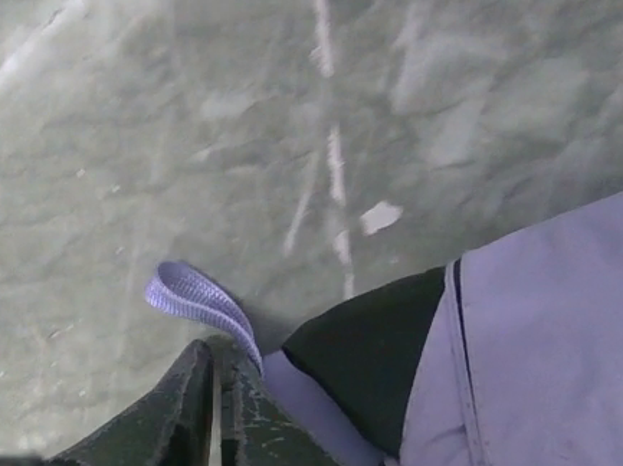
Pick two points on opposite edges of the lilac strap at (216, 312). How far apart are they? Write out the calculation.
Real span ≈ 2.8 cm
Edges: (154, 275), (254, 335)
Apparent span = √((254 - 154)² + (335 - 275)²) = 117 px
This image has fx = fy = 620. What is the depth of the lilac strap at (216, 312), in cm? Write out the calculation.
Distance from the camera = focal length × real span / apparent span = 620 × 2.8 / 117 = 14.8 cm
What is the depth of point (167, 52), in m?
0.13
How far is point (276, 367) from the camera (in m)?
0.14
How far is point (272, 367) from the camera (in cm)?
14.6
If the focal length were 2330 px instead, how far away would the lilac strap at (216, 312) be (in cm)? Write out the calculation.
Distance from the camera = focal length × real span / apparent span = 2330 × 2.8 / 117 = 55.8 cm
